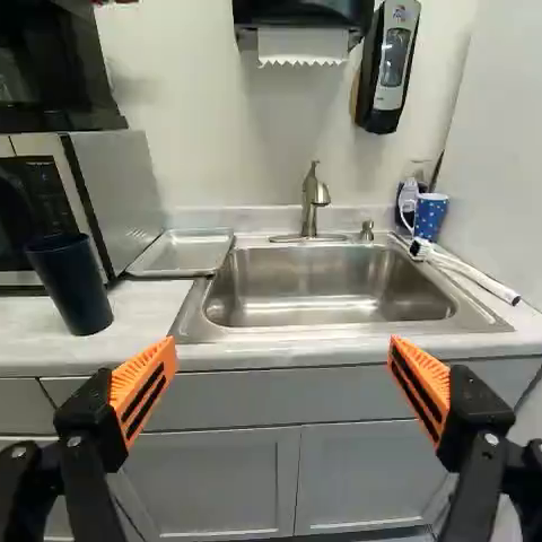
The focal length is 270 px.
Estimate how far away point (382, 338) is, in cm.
44.4
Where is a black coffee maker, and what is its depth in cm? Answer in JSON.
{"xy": [17, 67], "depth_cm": 47.0}
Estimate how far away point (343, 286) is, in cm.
83.4
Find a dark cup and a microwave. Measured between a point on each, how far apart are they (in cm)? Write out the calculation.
Dark cup: pixel (62, 260), depth ≈ 38.2 cm
Microwave: pixel (23, 186), depth ≈ 44.8 cm
Difference in the image plane ≈ 18.3 cm
Depth difference = 44.8 − 38.2 = 6.6 cm
Total distance = √(difference in the image plane² + depth difference²) = √(18.3² + 6.6²) = 19.5 cm
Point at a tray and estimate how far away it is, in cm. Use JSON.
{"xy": [183, 253], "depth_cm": 73.4}
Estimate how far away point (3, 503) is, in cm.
8.1
